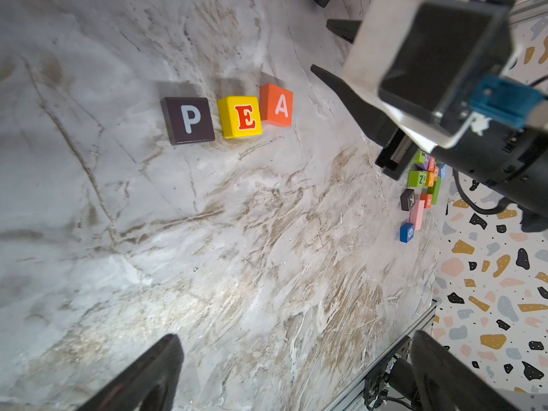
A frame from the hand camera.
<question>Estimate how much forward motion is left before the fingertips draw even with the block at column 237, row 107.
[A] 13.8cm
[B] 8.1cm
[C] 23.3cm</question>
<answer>[A] 13.8cm</answer>
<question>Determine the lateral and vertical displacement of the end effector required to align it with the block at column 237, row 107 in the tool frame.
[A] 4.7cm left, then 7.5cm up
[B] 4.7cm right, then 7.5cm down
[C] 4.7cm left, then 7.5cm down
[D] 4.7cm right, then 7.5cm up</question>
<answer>[A] 4.7cm left, then 7.5cm up</answer>
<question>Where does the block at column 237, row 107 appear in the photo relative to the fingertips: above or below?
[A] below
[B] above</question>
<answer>[B] above</answer>
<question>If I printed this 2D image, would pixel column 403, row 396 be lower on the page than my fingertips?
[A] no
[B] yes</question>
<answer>[B] yes</answer>
